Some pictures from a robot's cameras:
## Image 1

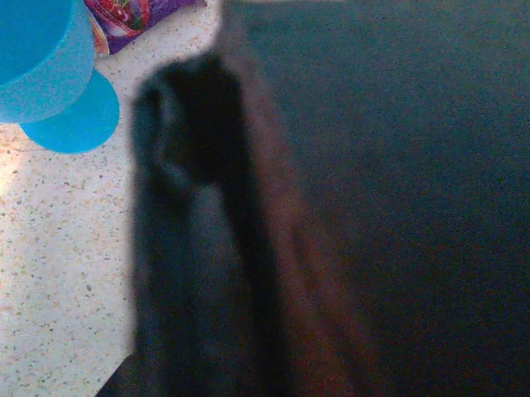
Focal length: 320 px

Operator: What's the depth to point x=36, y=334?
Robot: 9.9 inches or so.
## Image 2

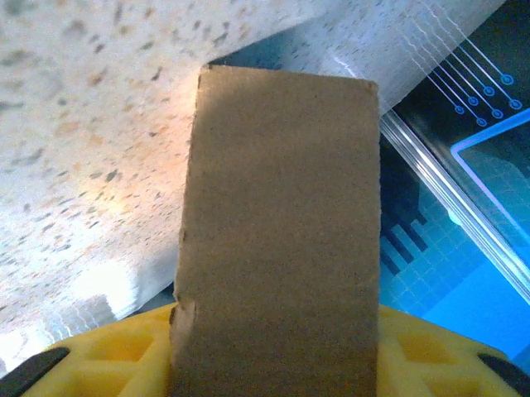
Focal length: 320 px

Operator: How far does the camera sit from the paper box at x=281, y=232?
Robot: The depth is 2.5 inches.
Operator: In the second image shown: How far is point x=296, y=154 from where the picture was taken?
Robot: Roughly 2.6 inches.
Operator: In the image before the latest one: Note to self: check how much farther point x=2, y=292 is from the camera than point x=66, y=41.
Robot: About 4.9 inches further away.
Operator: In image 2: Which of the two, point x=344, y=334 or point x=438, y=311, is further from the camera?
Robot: That would be point x=438, y=311.
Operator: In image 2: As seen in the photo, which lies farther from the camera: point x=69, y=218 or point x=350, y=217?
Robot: Probably point x=69, y=218.
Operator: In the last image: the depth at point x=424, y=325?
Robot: 2.9 inches from the camera.
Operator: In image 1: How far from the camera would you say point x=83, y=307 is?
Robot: 10.3 inches from the camera.
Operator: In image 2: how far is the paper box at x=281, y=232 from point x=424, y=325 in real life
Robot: The distance is about 1.6 inches.
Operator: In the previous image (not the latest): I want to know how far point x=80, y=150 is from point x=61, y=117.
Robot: approx 1.1 inches
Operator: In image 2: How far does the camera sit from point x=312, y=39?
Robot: I'd say 3.8 inches.
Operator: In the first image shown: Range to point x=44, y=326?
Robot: Roughly 9.9 inches.
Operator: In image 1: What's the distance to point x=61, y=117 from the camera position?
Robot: It's roughly 9.9 inches from the lens.
